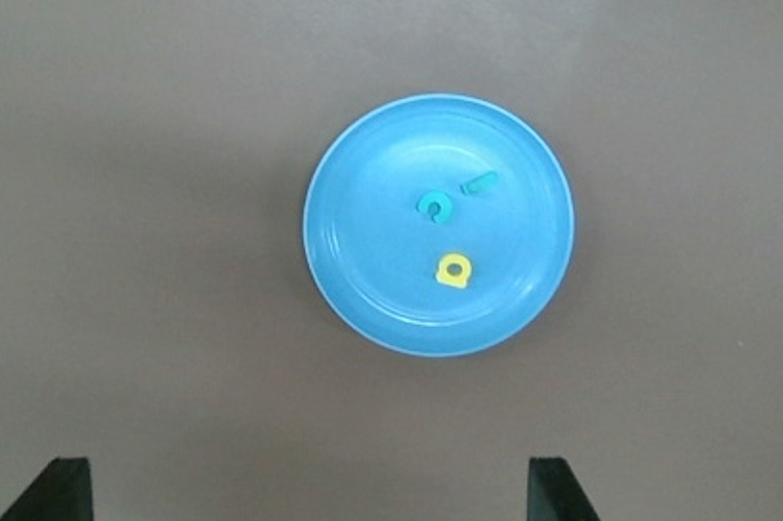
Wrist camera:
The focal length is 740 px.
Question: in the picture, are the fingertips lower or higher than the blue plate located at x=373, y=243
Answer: Lower.

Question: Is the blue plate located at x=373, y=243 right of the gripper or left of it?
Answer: Right.

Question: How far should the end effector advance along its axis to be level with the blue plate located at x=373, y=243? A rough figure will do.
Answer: 40 centimeters.

